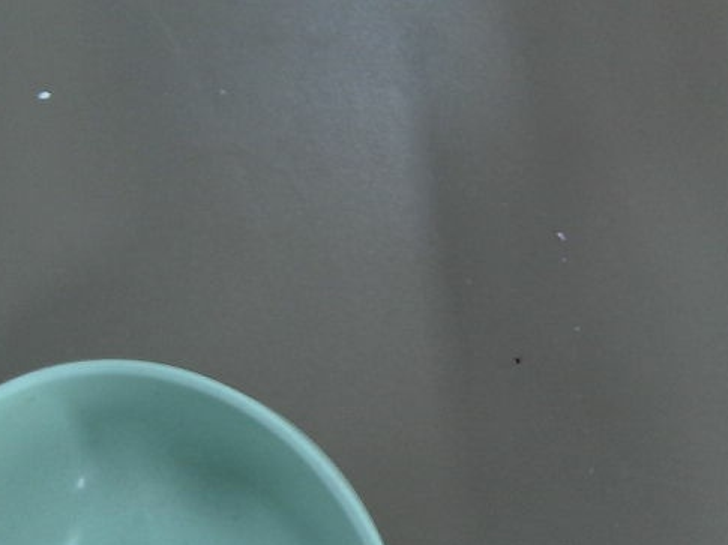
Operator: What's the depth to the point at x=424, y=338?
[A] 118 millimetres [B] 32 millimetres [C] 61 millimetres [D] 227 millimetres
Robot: D
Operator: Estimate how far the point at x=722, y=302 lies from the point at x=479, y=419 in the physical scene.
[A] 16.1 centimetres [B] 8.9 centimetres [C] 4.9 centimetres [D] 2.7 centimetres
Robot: B
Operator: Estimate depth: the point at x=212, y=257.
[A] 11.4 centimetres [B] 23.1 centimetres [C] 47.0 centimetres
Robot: B
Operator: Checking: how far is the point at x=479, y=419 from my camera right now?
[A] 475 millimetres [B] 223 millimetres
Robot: B
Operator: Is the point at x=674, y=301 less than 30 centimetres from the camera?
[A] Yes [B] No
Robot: A
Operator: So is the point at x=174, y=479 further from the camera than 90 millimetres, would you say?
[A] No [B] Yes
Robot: B
